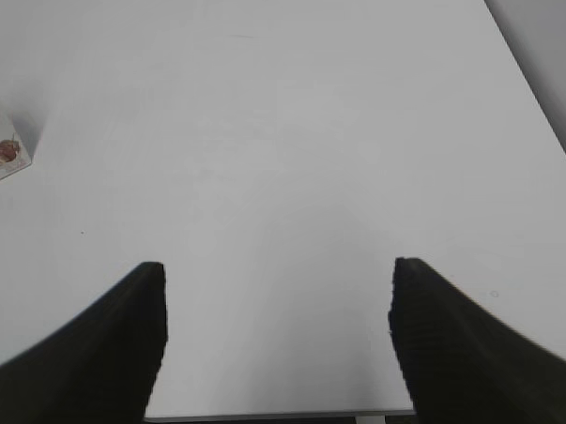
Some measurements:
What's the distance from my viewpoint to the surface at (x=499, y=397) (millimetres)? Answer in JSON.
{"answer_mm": 69}
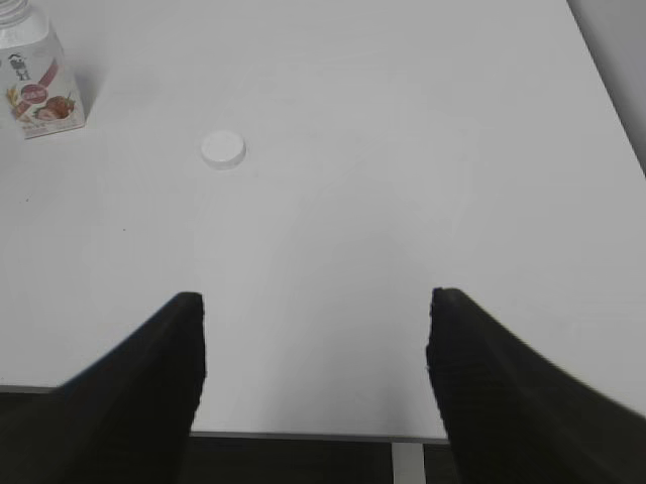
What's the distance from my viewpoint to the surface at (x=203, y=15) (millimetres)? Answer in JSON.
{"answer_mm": 561}
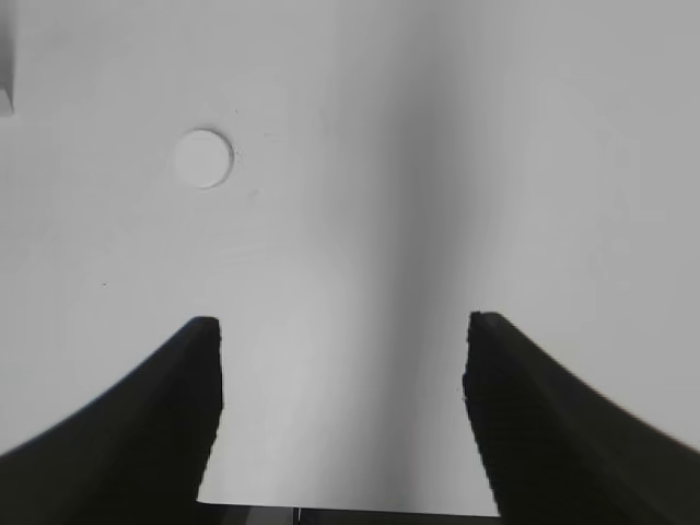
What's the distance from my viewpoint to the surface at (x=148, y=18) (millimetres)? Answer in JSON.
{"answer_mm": 370}
